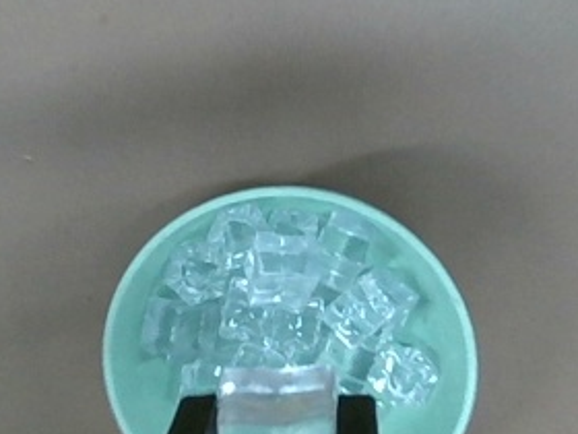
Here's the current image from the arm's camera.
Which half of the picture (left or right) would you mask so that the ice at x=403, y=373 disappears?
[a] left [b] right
[b]
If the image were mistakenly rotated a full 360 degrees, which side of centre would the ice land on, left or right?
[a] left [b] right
[b]
